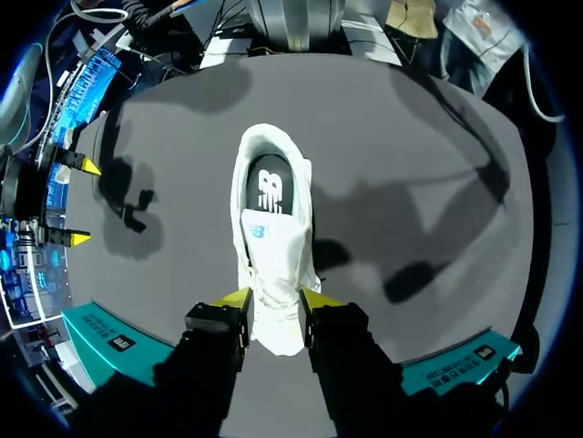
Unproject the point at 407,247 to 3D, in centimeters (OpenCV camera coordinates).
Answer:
(19.0, 4.5, 25.4)

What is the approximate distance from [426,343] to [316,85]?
0.53 m

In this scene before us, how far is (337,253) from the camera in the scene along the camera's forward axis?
26.6cm

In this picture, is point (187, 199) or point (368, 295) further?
point (187, 199)

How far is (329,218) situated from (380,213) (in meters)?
0.08

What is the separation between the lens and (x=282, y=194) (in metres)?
0.24

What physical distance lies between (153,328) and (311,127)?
502mm

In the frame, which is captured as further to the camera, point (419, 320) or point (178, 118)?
point (178, 118)

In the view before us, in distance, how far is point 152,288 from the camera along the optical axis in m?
0.30

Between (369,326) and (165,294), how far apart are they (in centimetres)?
36.5

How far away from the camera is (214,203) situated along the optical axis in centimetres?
29.0

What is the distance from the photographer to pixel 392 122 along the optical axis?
265 mm

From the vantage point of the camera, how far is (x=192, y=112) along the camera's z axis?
1.005 feet

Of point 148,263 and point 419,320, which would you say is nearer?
point 419,320

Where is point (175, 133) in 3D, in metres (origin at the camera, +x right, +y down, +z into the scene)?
(-0.215, -0.166, 0.308)

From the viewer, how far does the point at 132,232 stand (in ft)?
1.01

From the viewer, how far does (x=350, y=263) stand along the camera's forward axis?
0.864ft

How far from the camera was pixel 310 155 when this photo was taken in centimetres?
27.7

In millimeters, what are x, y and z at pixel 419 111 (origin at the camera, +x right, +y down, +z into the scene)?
(256, -203, 259)

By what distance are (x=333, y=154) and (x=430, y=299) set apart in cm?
29.9

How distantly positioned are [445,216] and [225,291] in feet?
1.28
